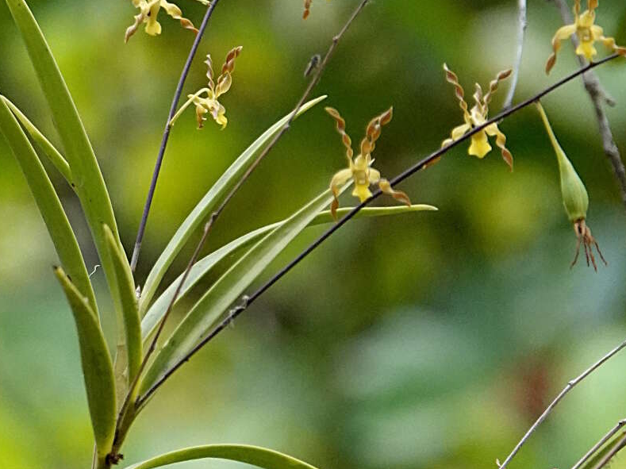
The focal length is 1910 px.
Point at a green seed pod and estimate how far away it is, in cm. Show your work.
Pixel: (568, 178)
Opposite edges: (538, 101), (582, 220)
Size in the image = √((582 - 538)² + (220 - 101)²) = 127 px
Real size ≈ 4.0 cm
Depth = focal length · real size / size in the image = 1910 · 4.0 / 127 = 60.2 cm
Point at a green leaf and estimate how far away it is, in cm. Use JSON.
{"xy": [66, 125], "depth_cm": 56.5}
